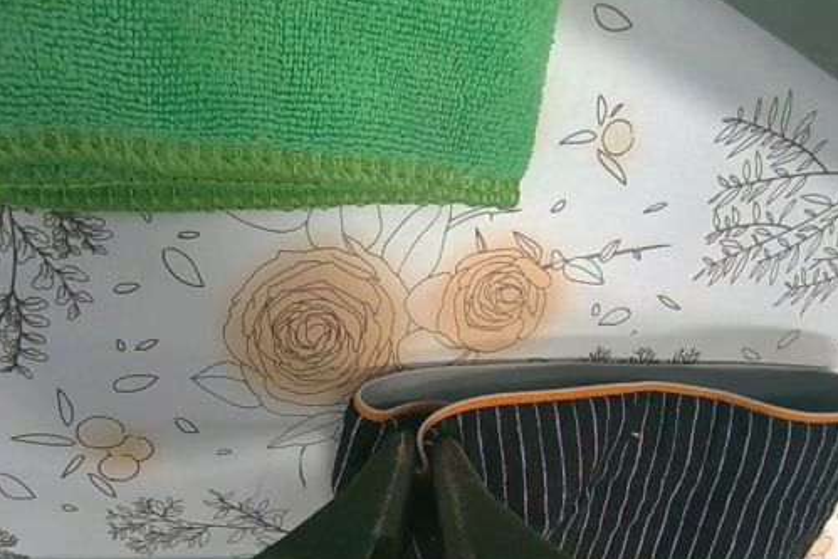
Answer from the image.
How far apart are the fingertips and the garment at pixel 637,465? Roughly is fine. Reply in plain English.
6 cm away.
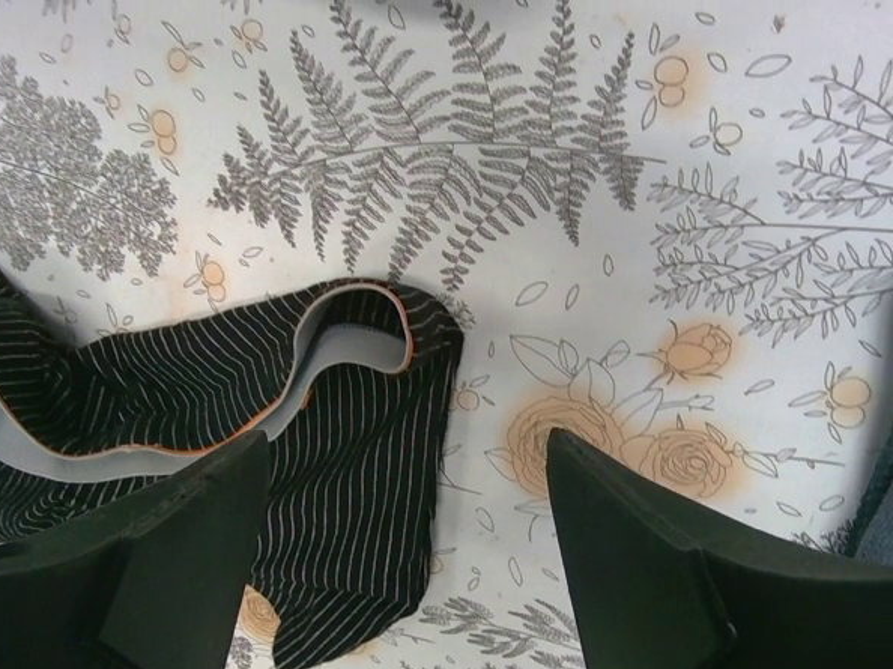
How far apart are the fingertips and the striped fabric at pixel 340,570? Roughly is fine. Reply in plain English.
11 cm away.
